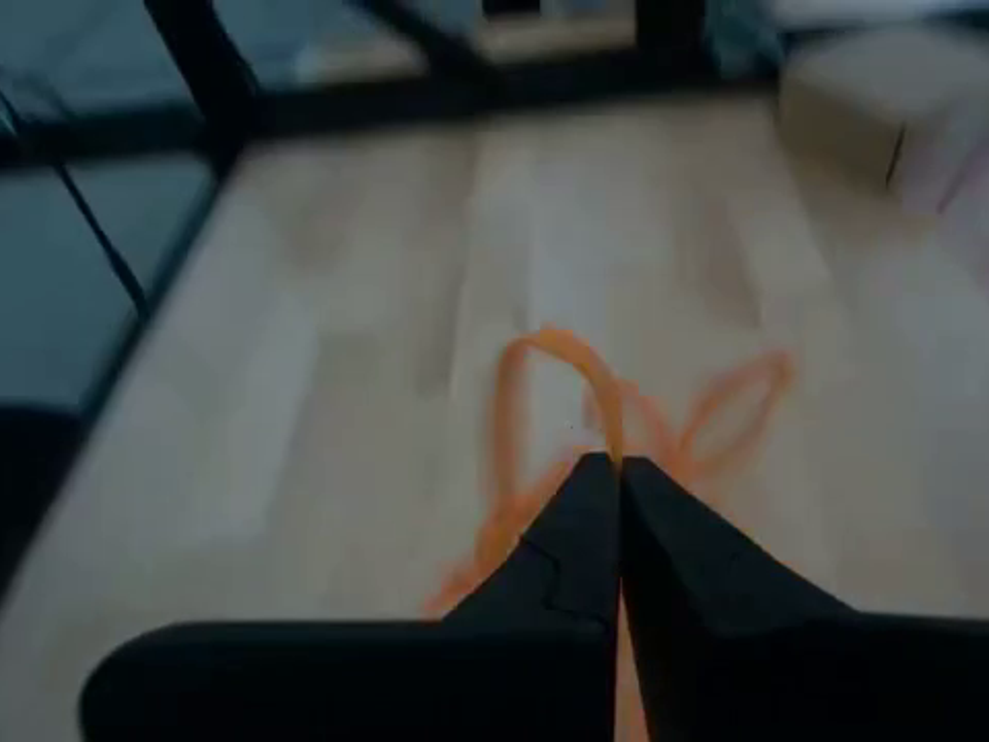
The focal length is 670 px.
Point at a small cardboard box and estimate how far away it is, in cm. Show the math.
Location: (899, 93)
Edge pixels: (800, 51), (987, 139)
Size in the image = sqrt((987 - 800)**2 + (139 - 51)**2) = 207 px
Physical size ~ 13.2 cm
Distance from the camera = focal length * physical size / size in the image = 670 * 13.2 / 207 = 42.7 cm
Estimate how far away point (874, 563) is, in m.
0.27
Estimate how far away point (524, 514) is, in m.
0.30
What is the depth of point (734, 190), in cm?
44.6
